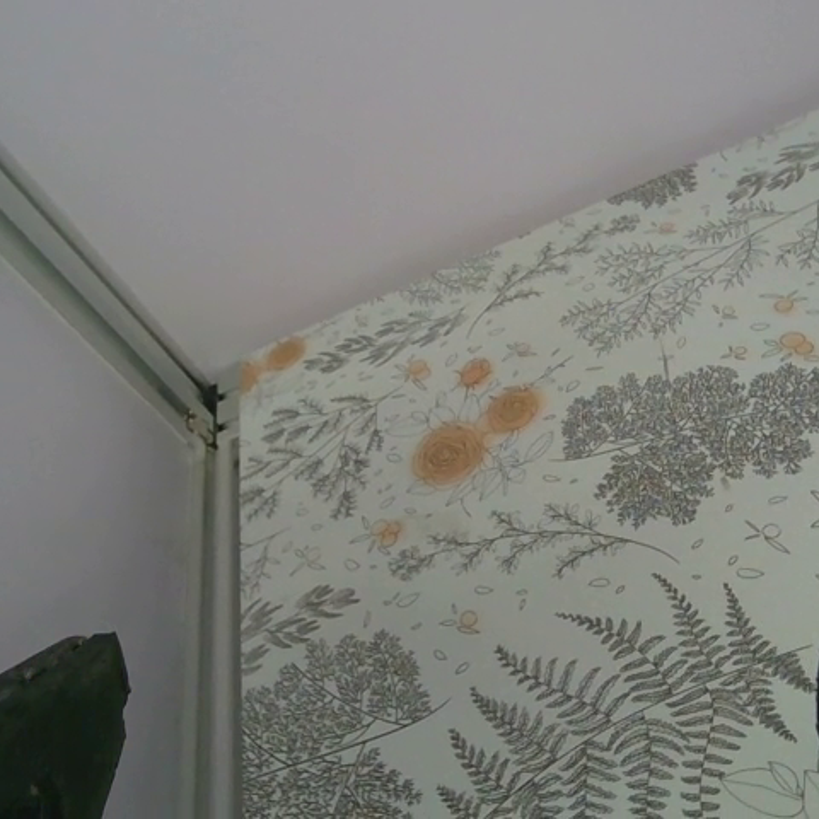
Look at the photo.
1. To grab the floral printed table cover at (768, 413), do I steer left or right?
Hmm, right.
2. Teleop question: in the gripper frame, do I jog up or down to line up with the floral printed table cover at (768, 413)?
The gripper should go down.
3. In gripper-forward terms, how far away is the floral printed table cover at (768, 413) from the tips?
Approximately 23 centimetres.
